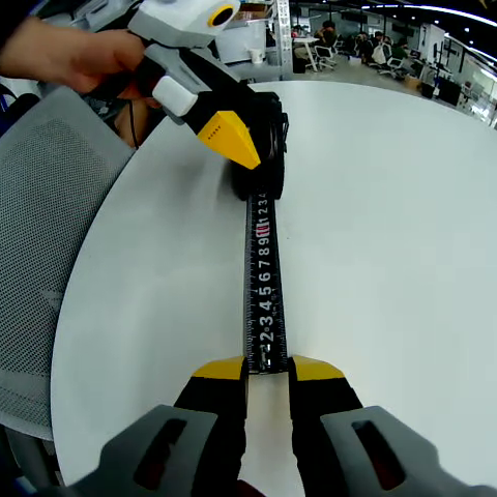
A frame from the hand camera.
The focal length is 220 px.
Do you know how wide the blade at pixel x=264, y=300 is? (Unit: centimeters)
About 2.3 cm.
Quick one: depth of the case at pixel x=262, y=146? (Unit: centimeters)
About 15.5 cm.
